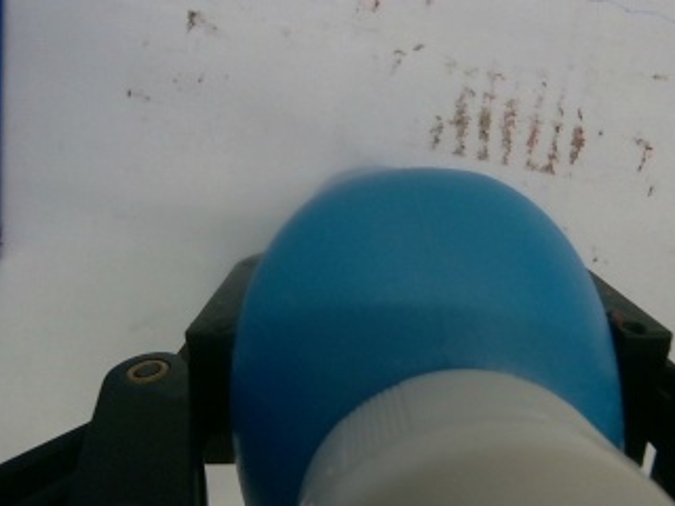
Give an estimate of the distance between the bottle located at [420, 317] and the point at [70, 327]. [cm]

21.1

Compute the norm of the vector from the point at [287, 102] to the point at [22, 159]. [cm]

12.2

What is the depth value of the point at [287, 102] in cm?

20.6

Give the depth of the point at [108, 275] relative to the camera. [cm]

22.0

